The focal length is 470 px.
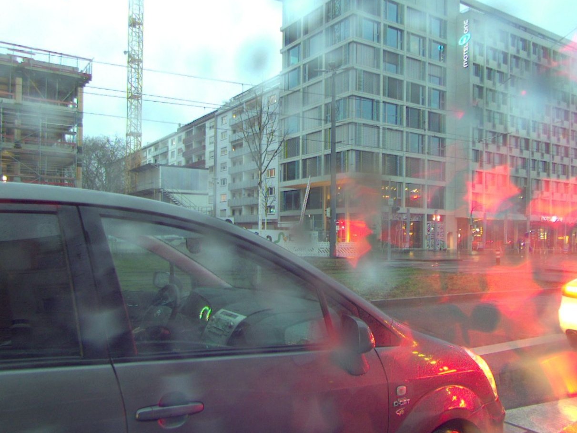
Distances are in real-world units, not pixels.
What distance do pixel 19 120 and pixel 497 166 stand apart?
62.7 metres

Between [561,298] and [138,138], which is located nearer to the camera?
[561,298]

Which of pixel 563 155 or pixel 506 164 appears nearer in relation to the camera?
pixel 506 164

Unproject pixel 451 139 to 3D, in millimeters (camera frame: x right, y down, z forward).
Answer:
(21949, -10060, 68226)

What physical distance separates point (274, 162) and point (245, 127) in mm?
64672

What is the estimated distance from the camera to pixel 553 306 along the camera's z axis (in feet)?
20.4

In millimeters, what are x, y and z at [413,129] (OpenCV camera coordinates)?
(15963, -10816, 64159)

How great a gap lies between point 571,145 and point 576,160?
2.52 m

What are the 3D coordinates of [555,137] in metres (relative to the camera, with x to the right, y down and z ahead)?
(41.66, -11.92, 81.25)

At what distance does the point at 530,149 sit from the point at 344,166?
117ft

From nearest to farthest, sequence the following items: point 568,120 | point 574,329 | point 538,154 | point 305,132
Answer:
point 574,329, point 305,132, point 538,154, point 568,120

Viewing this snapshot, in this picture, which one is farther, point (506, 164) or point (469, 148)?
point (506, 164)

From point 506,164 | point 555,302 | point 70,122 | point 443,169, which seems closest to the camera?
point 555,302

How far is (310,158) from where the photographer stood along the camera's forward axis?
6240cm

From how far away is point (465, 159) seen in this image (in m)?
67.0

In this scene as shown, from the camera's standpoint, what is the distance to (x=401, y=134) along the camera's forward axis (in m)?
62.2

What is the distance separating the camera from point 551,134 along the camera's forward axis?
265 ft

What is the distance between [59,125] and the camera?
151 ft

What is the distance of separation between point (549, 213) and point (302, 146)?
140 ft

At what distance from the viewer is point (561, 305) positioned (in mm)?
6152

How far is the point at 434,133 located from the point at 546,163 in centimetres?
2404

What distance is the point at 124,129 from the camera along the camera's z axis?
208 feet

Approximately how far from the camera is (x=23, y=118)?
43230 mm
